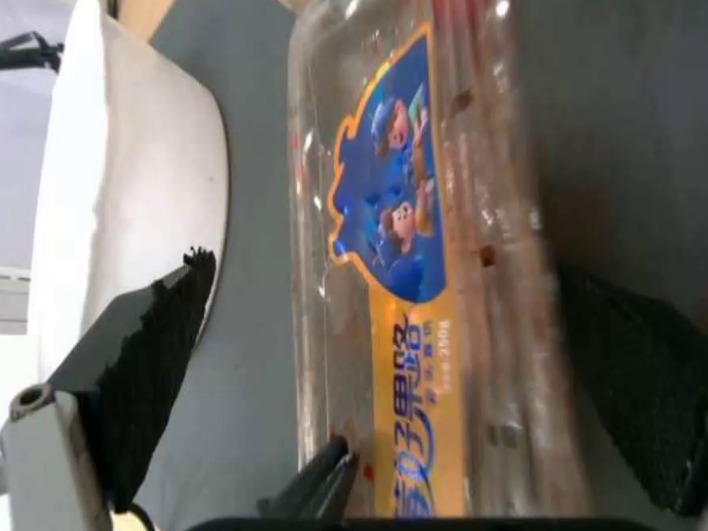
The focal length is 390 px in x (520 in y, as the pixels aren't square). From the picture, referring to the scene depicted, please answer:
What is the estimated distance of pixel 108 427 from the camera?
2.77 inches

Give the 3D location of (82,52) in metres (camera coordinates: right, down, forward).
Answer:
(-0.215, -0.127, 0.299)

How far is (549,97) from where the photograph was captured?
0.445ft

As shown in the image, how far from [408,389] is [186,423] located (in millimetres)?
254

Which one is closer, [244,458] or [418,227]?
[418,227]

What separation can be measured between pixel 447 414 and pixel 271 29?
0.235 meters

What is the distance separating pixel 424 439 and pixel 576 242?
2.68 inches

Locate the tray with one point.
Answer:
(406, 240)

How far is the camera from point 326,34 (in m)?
0.164

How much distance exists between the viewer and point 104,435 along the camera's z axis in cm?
6.9

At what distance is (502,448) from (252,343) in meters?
0.186

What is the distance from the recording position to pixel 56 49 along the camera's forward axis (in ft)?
2.102

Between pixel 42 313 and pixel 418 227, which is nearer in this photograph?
pixel 418 227

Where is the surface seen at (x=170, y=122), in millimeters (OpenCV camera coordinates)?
(-121, -71, 251)

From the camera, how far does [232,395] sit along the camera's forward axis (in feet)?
0.873

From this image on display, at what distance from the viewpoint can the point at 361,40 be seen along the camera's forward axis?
0.149 meters

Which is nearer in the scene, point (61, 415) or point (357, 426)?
point (61, 415)

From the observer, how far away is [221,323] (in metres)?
0.281
